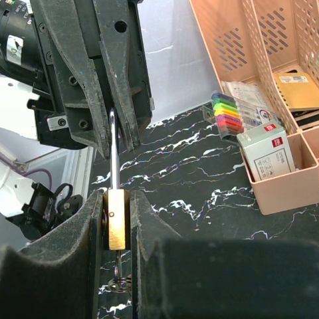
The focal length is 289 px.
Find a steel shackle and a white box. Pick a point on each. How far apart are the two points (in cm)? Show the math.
Steel shackle: at (114, 150), depth ≈ 13.6 cm
White box: at (267, 151), depth ≈ 37.6 cm
Gap in the image plane ≈ 18.5 cm
Depth gap = 37.6 - 13.6 = 24.0 cm
Total distance = √(gap in the image plane² + depth gap²) = √(18.5² + 24.0²) = 30.3 cm
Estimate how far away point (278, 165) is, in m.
0.39
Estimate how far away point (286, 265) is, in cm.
3.2
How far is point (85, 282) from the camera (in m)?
0.08
